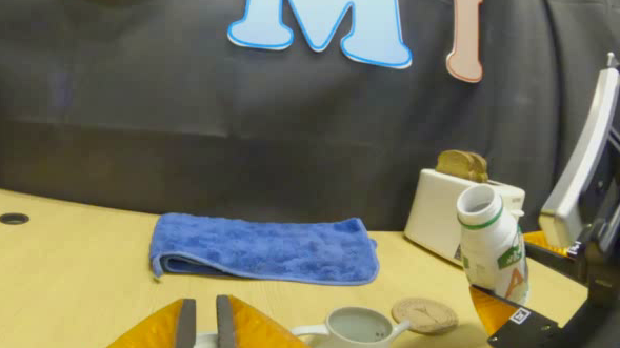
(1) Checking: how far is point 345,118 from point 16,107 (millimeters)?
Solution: 722
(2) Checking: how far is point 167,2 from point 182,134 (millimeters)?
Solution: 323
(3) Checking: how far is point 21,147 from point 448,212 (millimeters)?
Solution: 931
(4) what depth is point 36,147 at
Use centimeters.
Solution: 55.0
